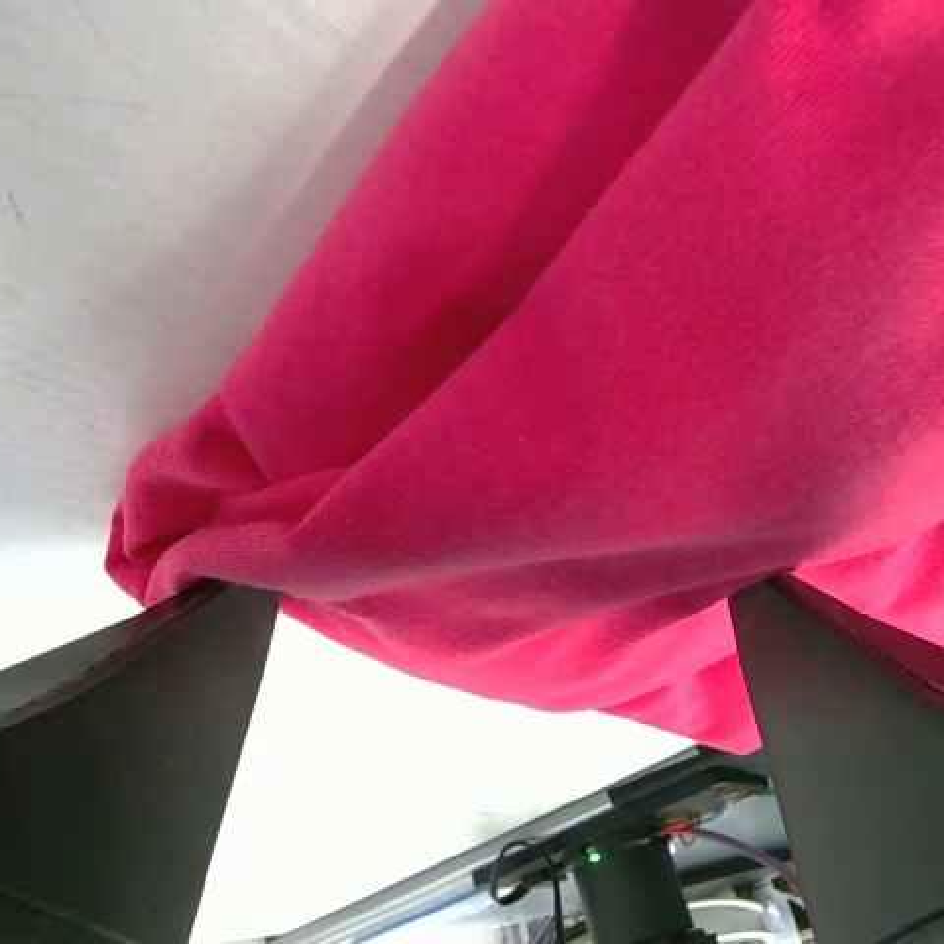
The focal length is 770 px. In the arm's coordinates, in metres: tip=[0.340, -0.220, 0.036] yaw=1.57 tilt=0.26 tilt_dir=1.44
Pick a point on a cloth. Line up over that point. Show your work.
Cloth: pixel (703, 295)
Spot straight below the gripper: (490, 580)
Gap right in the image ≈ 0.020 m
Gap up in the image ≈ 0.077 m
Image right, in the arm's axes = (cos(yaw), sin(yaw)) = (cos(1.57), sin(1.57)) = (0.001, 1.000)
Image up, in the arm's axes = (-sin(yaw), cos(yaw)) = (-1.000, 0.001)
Move = gap right × image right + gap up × image up = 0.020 × (0.001, 1.000) + 0.077 × (-1.000, 0.001) = (-0.077, 0.020) m
Goal = tip + move = (0.340, -0.220) + (-0.077, 0.020) = (0.263, -0.200) m
Length of the move = √((-0.077)² + 0.020²) = 0.080 m
Lined up before moving (within 0.02 m)? 0.080 ≥ 0.02, so no
